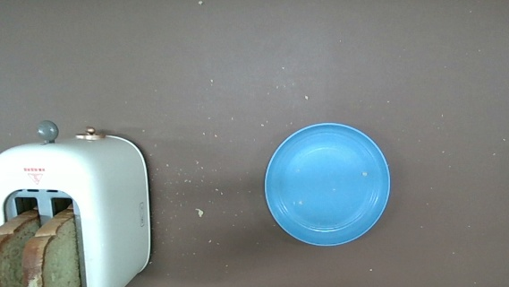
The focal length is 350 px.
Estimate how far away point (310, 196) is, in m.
0.570
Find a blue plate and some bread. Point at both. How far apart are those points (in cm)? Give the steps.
Blue plate: at (326, 181), depth: about 56.6 cm
Bread: at (21, 227), depth: about 38.5 cm
Gap in the image plane: about 36.6 cm
Depth gap = 56.6 - 38.5 = 18.1 cm
Total distance = sqrt(gap in the image plane^2 + depth gap^2) = sqrt(36.6^2 + 18.1^2) = 40.8 cm
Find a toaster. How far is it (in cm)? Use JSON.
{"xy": [92, 172], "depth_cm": 40.9}
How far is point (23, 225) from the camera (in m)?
0.390
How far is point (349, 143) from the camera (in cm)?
54.8
